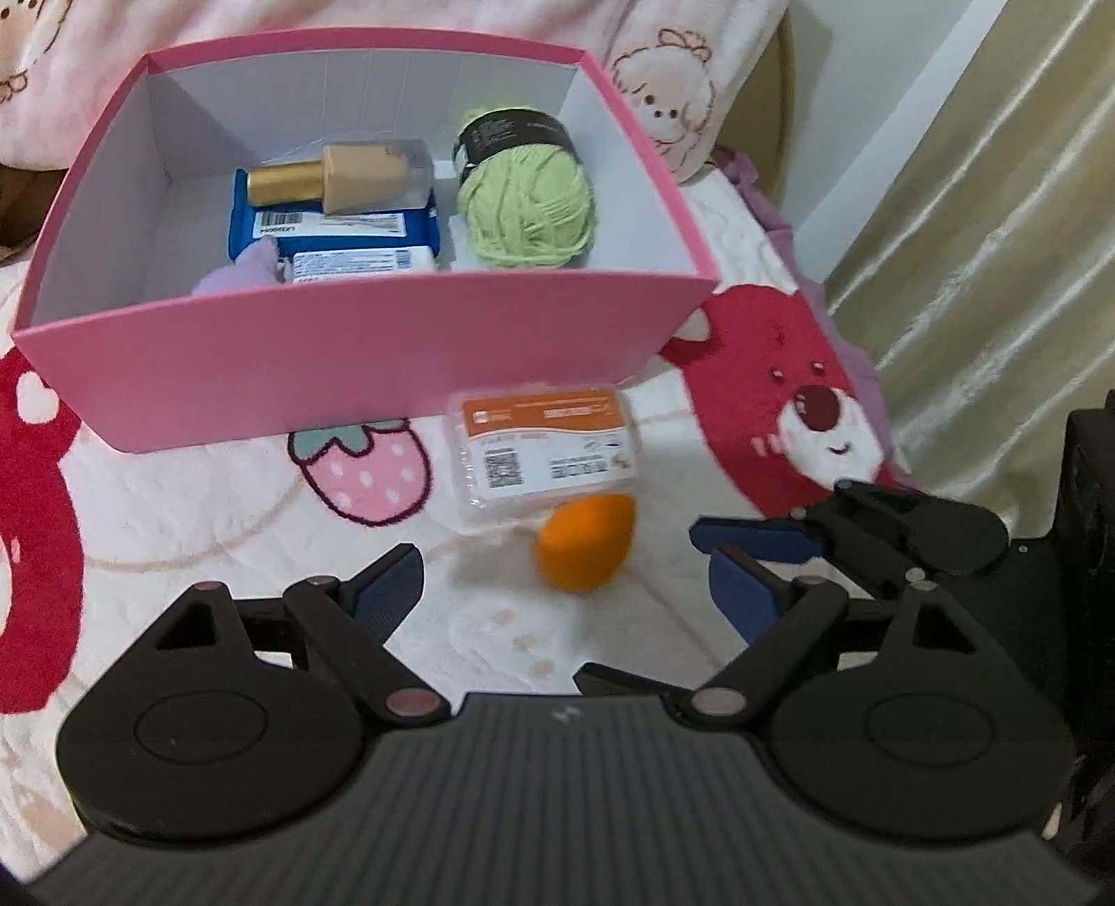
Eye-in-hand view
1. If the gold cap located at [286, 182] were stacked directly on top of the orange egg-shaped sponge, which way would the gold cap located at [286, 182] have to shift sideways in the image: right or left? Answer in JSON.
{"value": "right"}
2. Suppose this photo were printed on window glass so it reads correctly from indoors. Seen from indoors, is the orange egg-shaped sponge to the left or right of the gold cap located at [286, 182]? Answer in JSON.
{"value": "right"}
